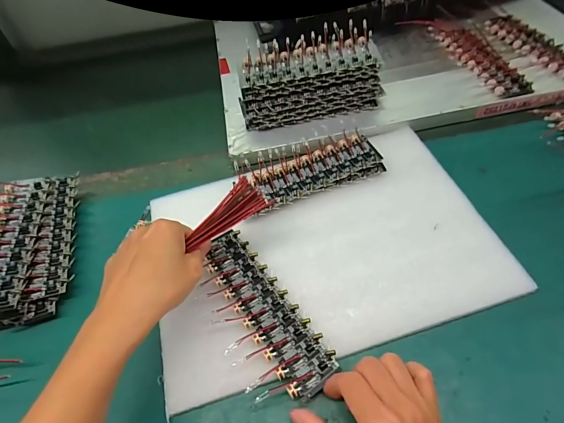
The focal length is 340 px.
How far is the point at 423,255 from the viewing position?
0.317 metres

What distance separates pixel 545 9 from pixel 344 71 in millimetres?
390

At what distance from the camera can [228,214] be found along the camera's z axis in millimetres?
279

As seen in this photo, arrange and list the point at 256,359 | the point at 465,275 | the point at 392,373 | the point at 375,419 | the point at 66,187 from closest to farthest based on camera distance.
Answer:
the point at 375,419, the point at 392,373, the point at 256,359, the point at 465,275, the point at 66,187

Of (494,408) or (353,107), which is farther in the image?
(353,107)

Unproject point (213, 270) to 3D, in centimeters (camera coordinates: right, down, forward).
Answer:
(-6.3, 5.5, 31.7)

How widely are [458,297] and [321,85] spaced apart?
0.878ft

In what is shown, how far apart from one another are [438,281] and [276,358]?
15.4 centimetres

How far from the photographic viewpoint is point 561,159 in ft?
1.206

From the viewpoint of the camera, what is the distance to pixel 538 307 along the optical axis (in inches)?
11.32

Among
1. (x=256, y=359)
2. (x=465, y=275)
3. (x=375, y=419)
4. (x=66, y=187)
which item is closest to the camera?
(x=375, y=419)

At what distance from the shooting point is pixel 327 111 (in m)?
0.418

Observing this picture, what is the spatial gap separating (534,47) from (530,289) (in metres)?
0.361

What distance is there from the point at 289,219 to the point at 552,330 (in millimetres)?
239

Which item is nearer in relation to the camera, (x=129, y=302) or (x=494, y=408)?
(x=129, y=302)

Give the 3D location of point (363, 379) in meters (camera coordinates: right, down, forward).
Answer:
(0.055, 0.113, 0.231)

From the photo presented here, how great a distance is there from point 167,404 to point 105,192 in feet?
0.868

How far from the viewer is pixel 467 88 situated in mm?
437

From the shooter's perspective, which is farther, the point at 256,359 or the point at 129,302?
the point at 256,359

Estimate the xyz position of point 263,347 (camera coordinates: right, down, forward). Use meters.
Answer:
(-0.015, 0.110, 0.276)

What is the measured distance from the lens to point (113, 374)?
0.699 feet

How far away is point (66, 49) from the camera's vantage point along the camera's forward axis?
66.3 centimetres

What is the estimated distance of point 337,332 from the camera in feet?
0.925
